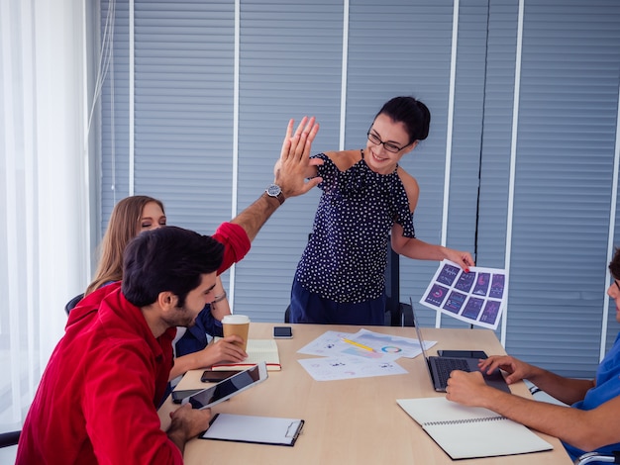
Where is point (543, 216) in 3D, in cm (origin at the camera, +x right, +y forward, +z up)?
(144, 382, 10)

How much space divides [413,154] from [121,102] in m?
1.85

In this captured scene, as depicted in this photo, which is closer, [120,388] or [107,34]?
[120,388]

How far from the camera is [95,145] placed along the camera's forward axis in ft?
12.8

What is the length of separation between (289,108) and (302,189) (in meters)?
1.84

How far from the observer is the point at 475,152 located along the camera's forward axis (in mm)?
3822

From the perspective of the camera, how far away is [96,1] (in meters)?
3.78

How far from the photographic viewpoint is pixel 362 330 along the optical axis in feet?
7.26

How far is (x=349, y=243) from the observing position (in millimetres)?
2322

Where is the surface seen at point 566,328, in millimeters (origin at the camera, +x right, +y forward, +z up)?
(1604, 3881, -605)

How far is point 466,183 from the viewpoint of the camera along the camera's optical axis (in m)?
3.84

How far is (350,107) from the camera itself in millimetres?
3816

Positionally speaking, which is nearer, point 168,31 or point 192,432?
point 192,432

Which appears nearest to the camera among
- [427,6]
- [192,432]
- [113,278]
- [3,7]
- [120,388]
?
[120,388]

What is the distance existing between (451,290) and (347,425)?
84 centimetres

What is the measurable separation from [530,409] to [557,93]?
2807 mm

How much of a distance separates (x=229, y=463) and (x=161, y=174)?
288 centimetres

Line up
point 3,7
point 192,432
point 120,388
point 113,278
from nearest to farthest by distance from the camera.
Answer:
point 120,388, point 192,432, point 113,278, point 3,7

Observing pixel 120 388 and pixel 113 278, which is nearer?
pixel 120 388

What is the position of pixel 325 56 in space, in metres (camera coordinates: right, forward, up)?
(0.09, 3.78, 1.07)

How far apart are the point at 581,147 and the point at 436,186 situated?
2.97ft

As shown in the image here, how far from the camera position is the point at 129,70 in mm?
3842

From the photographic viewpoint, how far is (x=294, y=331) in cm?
221
